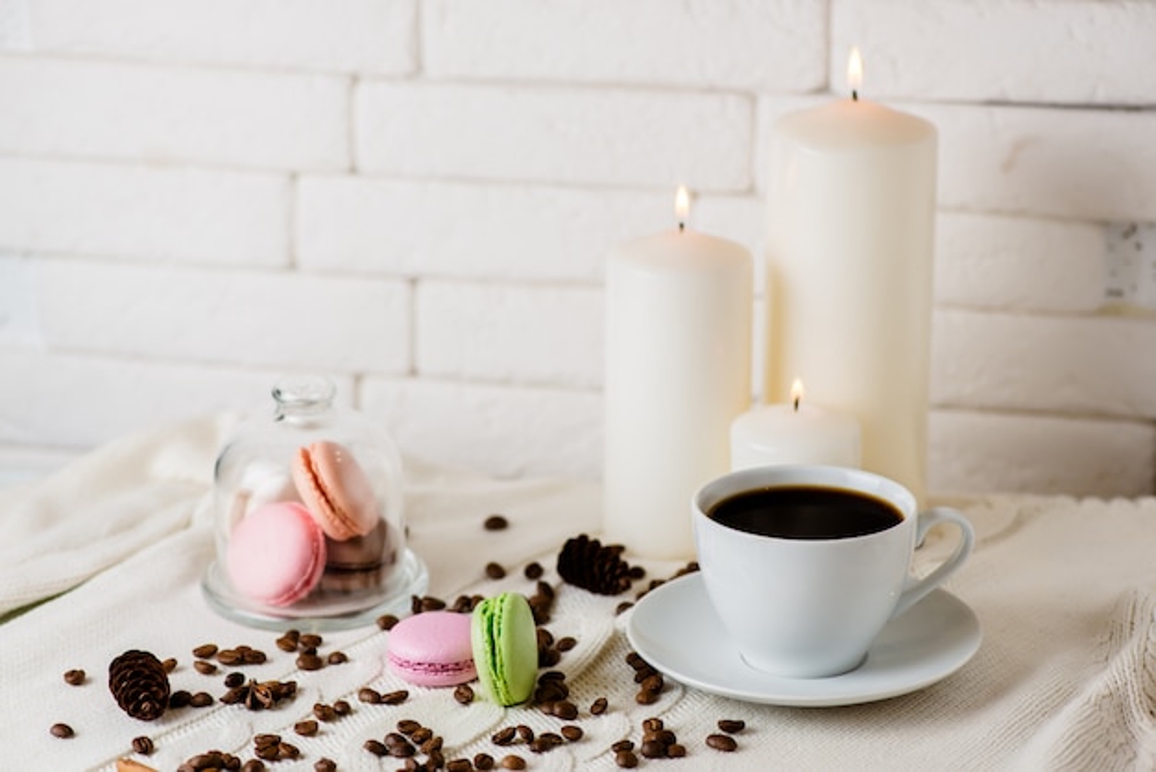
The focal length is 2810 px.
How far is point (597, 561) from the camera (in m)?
1.320
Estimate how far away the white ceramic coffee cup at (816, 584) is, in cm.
119.6
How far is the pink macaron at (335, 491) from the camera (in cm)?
129.6
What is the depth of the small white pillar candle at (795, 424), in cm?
131.6
